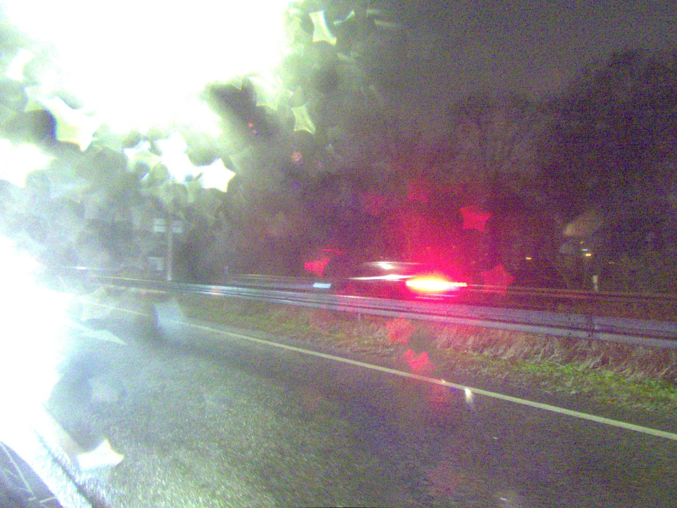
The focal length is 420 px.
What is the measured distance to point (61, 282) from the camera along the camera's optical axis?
22450mm

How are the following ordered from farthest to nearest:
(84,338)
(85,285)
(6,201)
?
(6,201), (85,285), (84,338)

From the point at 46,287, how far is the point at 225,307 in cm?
1661

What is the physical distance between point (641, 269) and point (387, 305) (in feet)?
45.2

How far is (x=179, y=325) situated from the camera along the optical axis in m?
9.52

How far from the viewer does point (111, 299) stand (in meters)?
15.5

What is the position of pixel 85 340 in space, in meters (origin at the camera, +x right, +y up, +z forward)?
(-4.76, -1.59, 8.06)

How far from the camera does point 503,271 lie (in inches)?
795

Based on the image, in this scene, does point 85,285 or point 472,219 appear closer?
point 85,285

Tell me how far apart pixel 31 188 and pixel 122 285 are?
26719 millimetres

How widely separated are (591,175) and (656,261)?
8716 millimetres

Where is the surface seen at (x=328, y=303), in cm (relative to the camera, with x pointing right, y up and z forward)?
(-20, -96, 851)

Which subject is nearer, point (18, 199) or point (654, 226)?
point (654, 226)

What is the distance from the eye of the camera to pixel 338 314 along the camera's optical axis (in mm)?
9246

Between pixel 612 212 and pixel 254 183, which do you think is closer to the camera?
pixel 612 212

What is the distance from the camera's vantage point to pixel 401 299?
317 inches

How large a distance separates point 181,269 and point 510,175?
33.5 meters

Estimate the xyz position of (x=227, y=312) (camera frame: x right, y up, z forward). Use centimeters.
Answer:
(-277, -140, 1059)

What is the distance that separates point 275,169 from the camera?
39.6m

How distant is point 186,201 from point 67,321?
41.8m

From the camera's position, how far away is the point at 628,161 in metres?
26.3

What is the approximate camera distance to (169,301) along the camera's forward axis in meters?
13.5

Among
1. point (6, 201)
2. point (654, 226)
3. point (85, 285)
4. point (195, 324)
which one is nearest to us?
point (195, 324)
